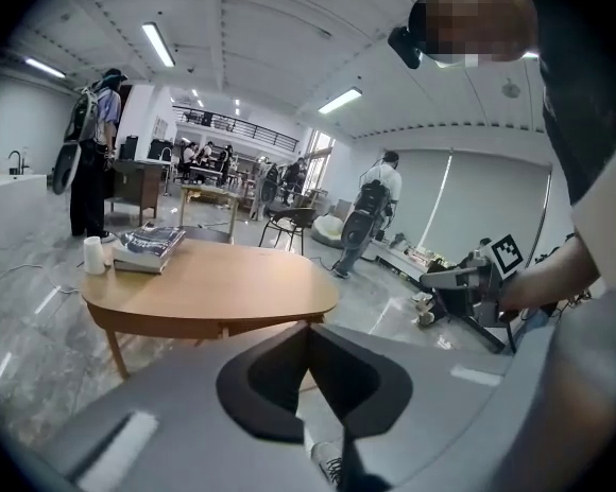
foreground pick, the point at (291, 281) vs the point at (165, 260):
point at (165, 260)
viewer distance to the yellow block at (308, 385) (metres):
no yellow block in view
